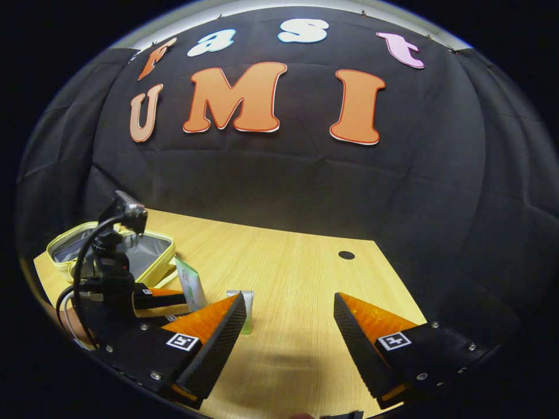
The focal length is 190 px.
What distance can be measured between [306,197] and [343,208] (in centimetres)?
13.0

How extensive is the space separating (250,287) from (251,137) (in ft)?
1.601

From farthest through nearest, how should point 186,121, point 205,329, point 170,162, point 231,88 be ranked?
point 170,162 → point 186,121 → point 231,88 → point 205,329

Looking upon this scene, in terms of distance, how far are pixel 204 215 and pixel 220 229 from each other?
13.1 cm

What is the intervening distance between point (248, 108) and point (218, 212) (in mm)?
445

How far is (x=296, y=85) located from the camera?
46.5 cm

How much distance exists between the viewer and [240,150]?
593 mm

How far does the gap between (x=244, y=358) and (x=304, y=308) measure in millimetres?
176

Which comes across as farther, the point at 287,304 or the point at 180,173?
the point at 180,173

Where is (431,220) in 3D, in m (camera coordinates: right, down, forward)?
(0.566, 0.030, 0.552)

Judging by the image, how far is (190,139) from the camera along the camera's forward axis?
603mm

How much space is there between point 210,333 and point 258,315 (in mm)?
271

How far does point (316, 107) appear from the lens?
0.490 metres

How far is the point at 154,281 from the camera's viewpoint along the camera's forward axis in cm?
29.6

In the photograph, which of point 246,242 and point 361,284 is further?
point 246,242

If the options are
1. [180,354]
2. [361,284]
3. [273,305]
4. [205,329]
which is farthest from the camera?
[361,284]

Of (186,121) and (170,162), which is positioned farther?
(170,162)

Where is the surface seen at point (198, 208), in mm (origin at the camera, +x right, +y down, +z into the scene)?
(-331, -11, 736)

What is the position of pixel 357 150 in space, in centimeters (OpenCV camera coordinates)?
(23.5, -20.9, 52.5)

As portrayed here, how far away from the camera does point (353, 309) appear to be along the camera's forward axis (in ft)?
0.348

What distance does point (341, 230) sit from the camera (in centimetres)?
65.7

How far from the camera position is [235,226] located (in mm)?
713

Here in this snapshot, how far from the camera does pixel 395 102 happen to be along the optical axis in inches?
16.76
